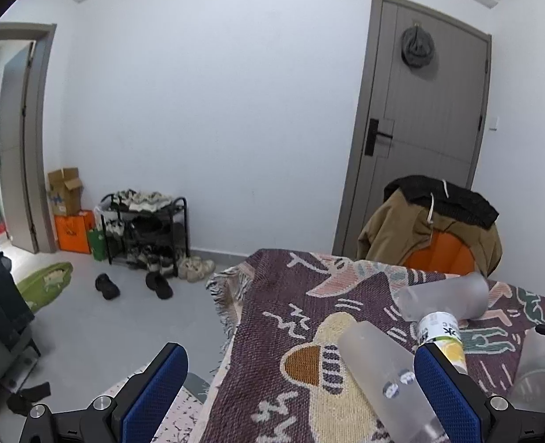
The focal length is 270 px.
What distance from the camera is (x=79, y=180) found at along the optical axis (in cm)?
185.7

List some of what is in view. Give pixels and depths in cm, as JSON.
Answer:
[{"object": "shoe rack", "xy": [145, 230], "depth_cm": 167.4}, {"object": "brown coat", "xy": [434, 232], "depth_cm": 97.5}, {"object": "frosted cup", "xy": [385, 387], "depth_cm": 19.2}, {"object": "lemon-label cup", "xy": [445, 338], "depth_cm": 24.6}, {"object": "patterned purple cloth", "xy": [279, 400], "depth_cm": 23.2}]

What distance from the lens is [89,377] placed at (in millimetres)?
905

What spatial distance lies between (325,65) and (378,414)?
5.536ft

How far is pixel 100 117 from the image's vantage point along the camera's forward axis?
167.4 cm

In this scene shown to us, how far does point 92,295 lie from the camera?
1.45m

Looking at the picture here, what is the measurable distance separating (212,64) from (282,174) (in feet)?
2.87

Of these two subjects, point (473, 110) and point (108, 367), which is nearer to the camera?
point (108, 367)

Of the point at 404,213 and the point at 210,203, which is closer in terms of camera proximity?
the point at 404,213

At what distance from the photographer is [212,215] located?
183.8 centimetres

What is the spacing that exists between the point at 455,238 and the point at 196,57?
1.77m

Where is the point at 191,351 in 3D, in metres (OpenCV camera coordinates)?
(-0.411, 0.615, 1.179)

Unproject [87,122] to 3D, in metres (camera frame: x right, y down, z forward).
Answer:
(-1.474, -0.844, 1.696)

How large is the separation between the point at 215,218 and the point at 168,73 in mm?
1084

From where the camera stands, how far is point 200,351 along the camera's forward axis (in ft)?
3.88

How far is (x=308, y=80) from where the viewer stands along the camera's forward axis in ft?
4.83

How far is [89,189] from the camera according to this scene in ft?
6.20

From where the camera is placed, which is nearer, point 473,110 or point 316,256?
point 316,256
